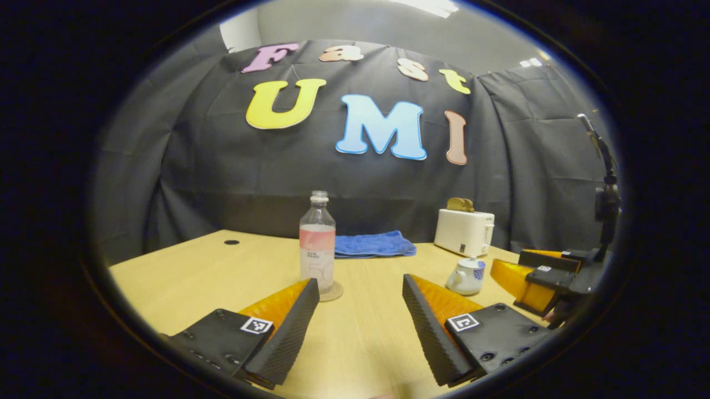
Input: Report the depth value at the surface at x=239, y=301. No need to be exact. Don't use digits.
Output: Twenty-one centimetres
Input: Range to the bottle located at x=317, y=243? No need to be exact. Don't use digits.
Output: Twenty-seven centimetres
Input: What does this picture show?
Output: A fisheye view from a gripper shows a bottle, a cloth, a toaster and a small white cup-like item on a table in front of a dark curtain with colorful letters.
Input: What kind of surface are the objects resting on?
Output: A light wooden table
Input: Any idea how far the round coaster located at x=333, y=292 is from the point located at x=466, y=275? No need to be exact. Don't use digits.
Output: Twenty-six centimetres
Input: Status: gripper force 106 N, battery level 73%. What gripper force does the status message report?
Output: The reported gripper force is 106 N.
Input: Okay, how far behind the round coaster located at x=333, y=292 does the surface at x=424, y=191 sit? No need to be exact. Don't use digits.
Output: Thirty-nine centimetres
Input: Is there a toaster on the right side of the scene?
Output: Yes, there is a white toaster on the right side.
